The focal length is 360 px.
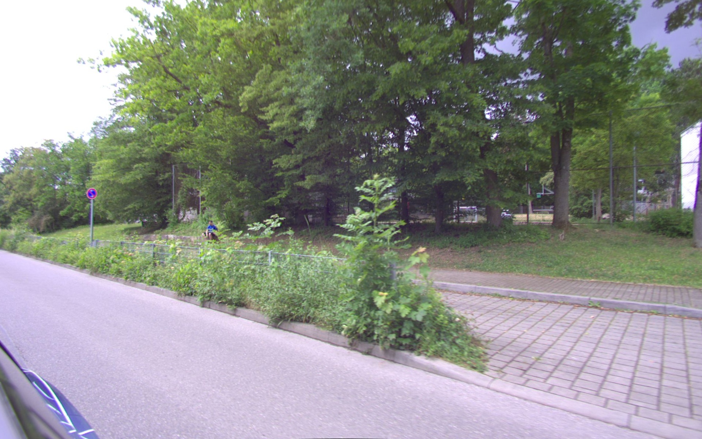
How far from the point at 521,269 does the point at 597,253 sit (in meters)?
2.75

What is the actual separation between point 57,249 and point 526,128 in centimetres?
1832

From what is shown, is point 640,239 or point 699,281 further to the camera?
point 640,239

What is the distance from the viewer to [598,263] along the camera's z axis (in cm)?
938

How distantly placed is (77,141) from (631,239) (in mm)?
68813

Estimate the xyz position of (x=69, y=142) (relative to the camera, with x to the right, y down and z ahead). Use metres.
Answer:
(-45.19, -11.99, 59.67)

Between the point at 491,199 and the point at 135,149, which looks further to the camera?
the point at 135,149

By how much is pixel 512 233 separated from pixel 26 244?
25294mm

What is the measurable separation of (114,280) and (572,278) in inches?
455

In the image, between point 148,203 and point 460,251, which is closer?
point 460,251

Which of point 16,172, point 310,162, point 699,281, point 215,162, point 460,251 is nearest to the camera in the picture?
point 699,281

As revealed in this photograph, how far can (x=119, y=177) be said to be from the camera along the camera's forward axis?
25.8 metres

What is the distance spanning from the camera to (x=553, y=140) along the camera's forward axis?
13.3 metres

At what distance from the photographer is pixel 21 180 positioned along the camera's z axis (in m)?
59.9

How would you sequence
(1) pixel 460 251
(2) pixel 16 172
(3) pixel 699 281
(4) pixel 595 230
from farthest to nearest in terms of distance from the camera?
(2) pixel 16 172, (4) pixel 595 230, (1) pixel 460 251, (3) pixel 699 281

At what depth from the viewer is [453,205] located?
45.6 feet

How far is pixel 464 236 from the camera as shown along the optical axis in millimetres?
12104

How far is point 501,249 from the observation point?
1135 centimetres

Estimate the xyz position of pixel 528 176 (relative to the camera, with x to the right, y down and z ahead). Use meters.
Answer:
(6.25, -1.39, 12.44)

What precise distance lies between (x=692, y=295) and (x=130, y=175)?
1139 inches

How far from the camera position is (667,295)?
6.18m

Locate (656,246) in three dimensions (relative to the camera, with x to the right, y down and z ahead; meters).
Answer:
(9.26, 0.80, 10.85)

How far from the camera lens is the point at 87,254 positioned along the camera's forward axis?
12.2 m
